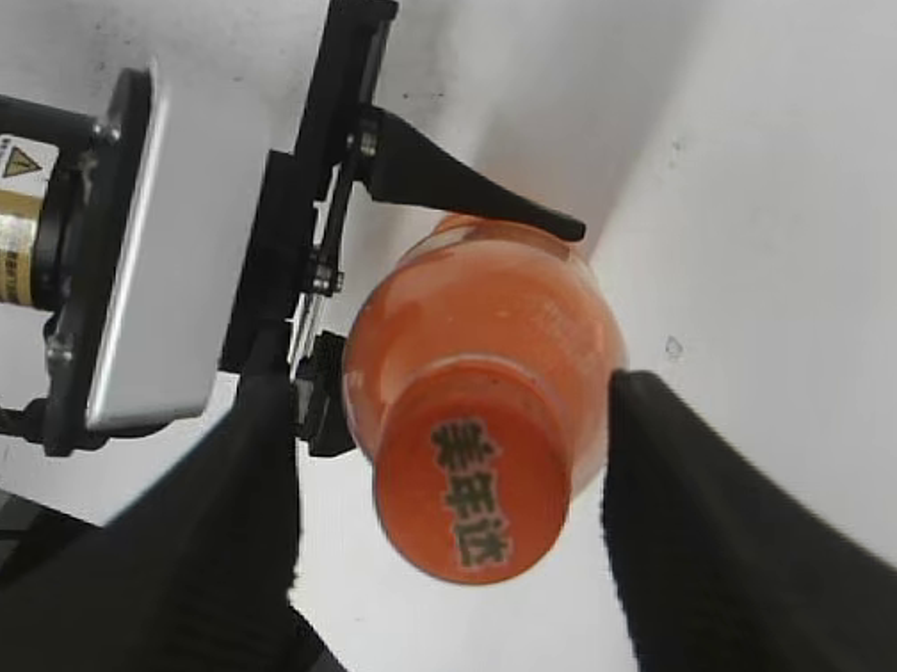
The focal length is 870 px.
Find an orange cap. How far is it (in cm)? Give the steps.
Location: (472, 464)
Edge pixels: (472, 361), (472, 584)
Size in the image = 584 - 361 = 223 px
Real size ≈ 2.9 cm
Depth = focal length × real size / size in the image = 870 × 2.9 / 223 = 11.3 cm
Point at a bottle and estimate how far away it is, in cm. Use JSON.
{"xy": [477, 374], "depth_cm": 11.8}
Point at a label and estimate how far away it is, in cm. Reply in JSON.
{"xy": [22, 162], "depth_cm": 21.2}
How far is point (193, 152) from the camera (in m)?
0.157
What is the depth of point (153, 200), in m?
0.155
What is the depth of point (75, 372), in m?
0.160
